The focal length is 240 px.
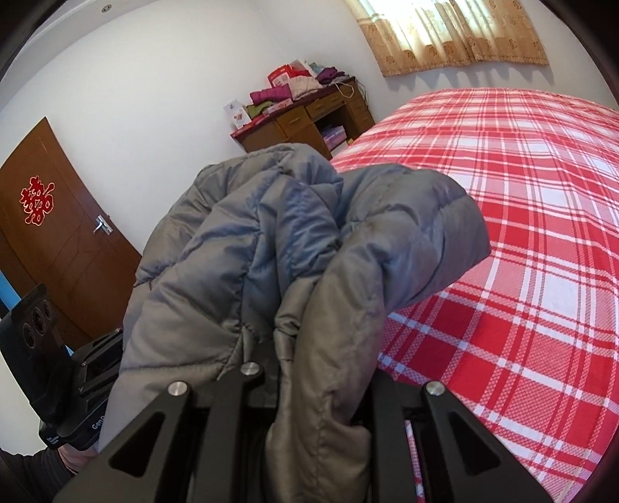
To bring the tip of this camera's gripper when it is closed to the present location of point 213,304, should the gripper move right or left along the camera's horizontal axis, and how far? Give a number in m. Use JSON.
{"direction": "left", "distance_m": 0.040}

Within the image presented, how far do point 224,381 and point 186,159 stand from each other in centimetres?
195.6

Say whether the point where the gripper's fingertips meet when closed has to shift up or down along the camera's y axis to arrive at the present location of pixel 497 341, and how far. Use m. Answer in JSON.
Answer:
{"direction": "down", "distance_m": 0.023}

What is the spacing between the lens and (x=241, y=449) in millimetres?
47

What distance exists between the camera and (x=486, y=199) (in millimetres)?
231

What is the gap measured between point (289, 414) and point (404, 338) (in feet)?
0.49

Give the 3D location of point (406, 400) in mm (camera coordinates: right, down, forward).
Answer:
(34, 44, 62)

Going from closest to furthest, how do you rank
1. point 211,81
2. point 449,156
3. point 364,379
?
point 364,379 < point 449,156 < point 211,81

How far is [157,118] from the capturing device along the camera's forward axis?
4.380ft

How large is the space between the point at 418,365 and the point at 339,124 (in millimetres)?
2280

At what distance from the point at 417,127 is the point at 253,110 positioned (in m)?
1.51

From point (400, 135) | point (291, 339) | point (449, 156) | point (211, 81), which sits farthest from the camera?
point (211, 81)

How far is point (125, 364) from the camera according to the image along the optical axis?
3.45 inches

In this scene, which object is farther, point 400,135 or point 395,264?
point 400,135

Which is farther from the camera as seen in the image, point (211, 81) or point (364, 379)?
point (211, 81)

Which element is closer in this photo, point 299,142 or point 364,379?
point 364,379

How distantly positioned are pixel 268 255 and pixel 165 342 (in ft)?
0.21

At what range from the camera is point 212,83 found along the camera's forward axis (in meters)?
1.50

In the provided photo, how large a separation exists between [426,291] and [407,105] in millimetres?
1060

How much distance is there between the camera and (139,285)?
158 mm

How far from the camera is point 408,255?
0.278 feet

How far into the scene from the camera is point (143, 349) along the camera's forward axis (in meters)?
0.09

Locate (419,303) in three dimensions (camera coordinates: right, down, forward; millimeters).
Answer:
(108, 35, 195)

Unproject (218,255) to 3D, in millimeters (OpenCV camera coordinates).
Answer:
(-37, -4, 102)

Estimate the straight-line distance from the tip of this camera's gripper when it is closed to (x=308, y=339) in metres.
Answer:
0.06

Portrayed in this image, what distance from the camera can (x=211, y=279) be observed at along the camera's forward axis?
99 mm

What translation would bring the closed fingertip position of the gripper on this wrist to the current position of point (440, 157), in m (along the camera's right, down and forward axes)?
(0.261, -0.237, 0.224)
